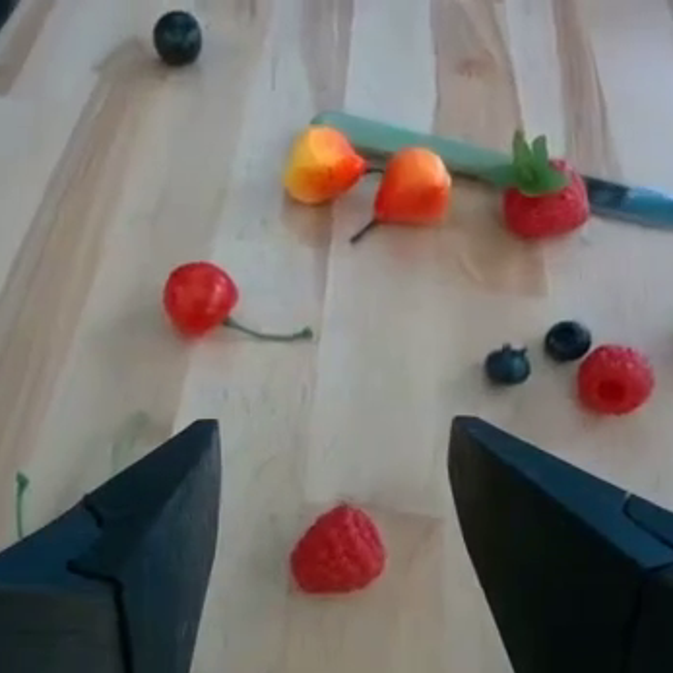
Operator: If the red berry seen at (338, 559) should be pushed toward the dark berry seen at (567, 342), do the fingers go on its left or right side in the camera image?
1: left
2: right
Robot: 1
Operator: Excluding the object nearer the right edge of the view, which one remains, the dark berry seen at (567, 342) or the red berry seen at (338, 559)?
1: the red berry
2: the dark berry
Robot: 1
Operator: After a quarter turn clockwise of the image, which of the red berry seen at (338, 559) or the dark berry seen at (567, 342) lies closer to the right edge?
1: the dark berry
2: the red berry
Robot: 1
